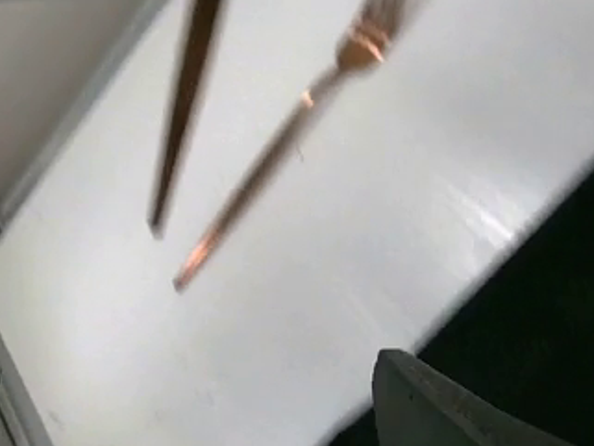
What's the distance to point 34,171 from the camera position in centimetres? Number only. 55.3
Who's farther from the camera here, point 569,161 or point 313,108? point 313,108
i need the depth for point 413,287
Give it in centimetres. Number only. 35.2
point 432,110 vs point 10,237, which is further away point 10,237
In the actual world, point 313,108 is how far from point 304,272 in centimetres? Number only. 9.4
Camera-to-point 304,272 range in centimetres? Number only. 38.7
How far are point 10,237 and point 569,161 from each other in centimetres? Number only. 39.5
